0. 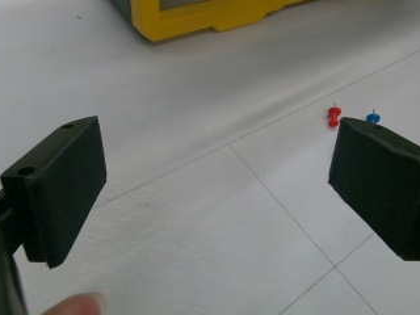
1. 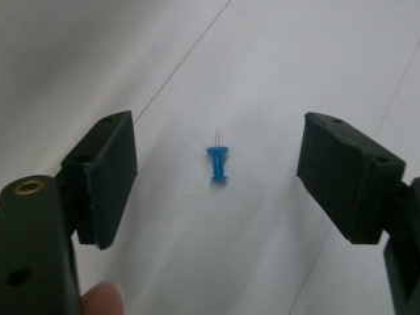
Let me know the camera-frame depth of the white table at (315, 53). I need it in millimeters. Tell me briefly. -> Maybe 138 mm.
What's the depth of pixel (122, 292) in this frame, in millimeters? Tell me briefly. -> Looks like 99 mm.
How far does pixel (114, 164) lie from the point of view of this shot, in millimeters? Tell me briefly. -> Pixel (114, 164) sits about 82 mm away.
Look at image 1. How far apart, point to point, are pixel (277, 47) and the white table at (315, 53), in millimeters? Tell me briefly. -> approx 19 mm
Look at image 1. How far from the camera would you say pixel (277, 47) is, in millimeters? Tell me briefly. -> Roughly 136 mm from the viewpoint.
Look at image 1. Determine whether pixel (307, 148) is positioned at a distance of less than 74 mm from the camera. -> nope
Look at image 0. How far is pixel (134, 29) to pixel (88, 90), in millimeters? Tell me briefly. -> That's roughly 87 mm.
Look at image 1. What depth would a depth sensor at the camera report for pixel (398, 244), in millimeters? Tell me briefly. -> 71 mm from the camera.
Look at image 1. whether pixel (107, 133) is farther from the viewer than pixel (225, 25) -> nope
